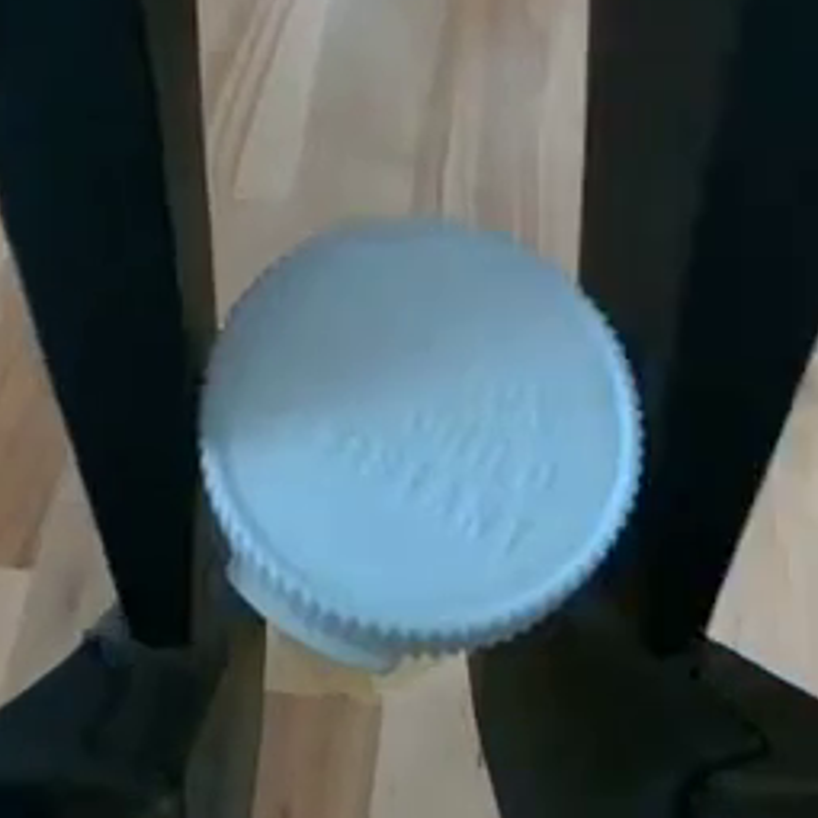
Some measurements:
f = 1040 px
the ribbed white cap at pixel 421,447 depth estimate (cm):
7
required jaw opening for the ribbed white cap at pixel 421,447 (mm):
28
